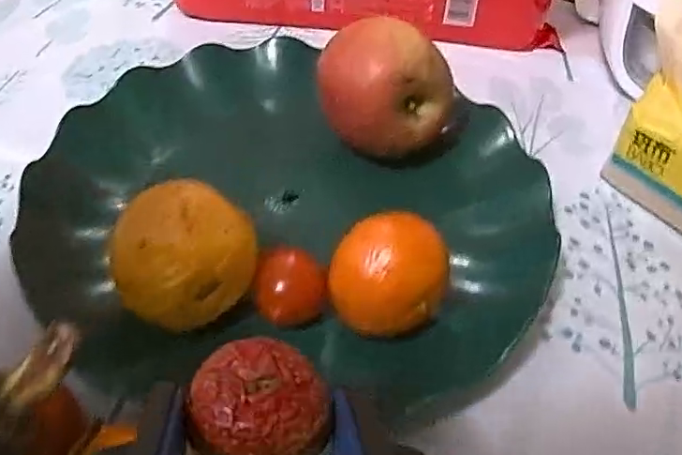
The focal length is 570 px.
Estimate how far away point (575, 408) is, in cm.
19.5
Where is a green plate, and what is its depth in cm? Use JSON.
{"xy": [227, 118], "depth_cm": 31.5}
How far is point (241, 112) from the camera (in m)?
0.318
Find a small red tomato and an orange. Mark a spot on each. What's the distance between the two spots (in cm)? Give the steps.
Small red tomato: at (289, 287), depth: about 20.9 cm
Orange: at (388, 270), depth: about 19.2 cm
Offset across the image: about 3.3 cm
Depth offset = 20.9 - 19.2 = 1.7 cm
Total distance = sqrt(offset across the image^2 + depth offset^2) = sqrt(3.3^2 + 1.7^2) = 3.7 cm
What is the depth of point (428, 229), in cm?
19.7
